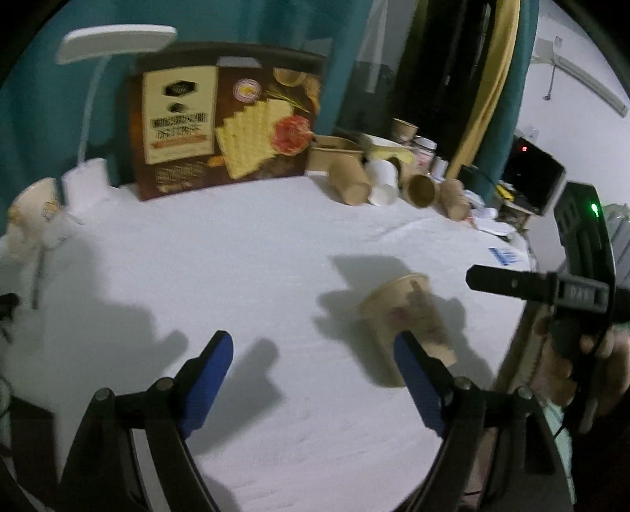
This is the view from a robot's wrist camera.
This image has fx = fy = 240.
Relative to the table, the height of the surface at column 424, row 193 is 3.7 cm.
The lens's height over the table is 19.5 cm.
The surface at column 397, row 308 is 5.6 cm above the table.
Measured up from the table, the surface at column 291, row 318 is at 0.0 cm.
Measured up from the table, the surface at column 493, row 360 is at 0.0 cm.
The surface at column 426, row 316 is 6.0 cm above the table.
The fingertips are 8.1 cm off the table.
